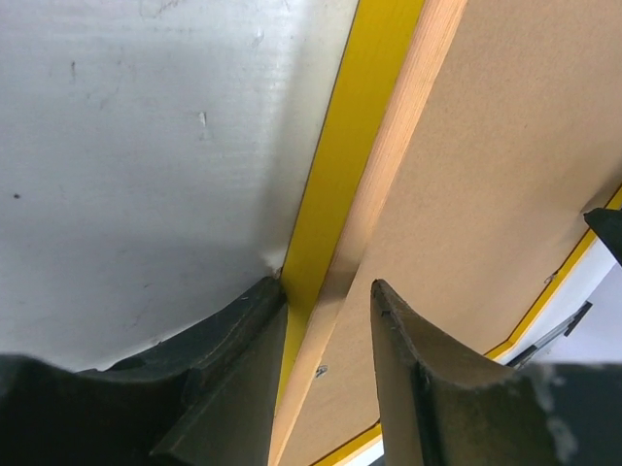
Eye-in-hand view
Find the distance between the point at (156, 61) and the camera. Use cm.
8.4 centimeters
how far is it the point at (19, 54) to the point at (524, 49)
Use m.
0.147 meters
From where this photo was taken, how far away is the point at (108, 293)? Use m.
0.112 meters
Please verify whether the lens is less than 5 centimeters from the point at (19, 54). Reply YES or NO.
NO
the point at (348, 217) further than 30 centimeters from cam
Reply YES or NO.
NO
